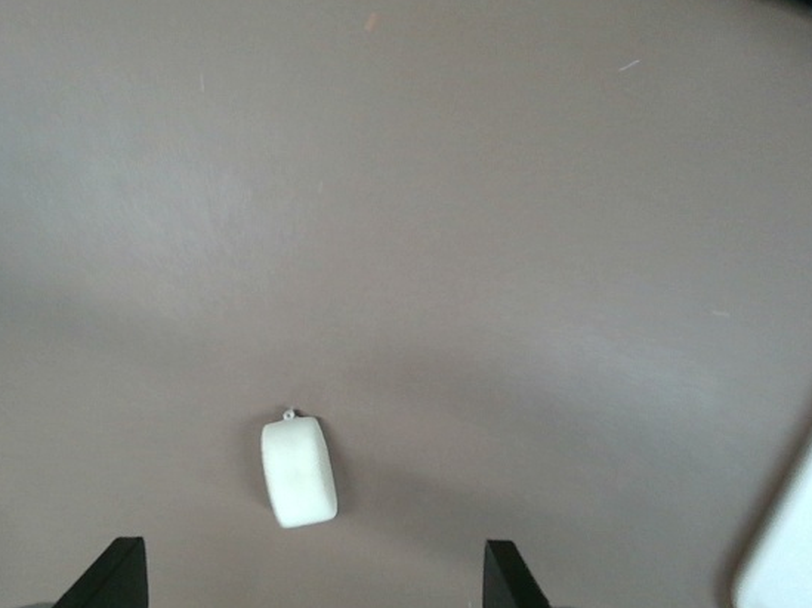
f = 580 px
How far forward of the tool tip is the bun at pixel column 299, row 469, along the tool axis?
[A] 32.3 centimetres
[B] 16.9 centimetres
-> [B]
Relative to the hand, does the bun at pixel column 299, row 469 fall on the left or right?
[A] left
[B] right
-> [A]
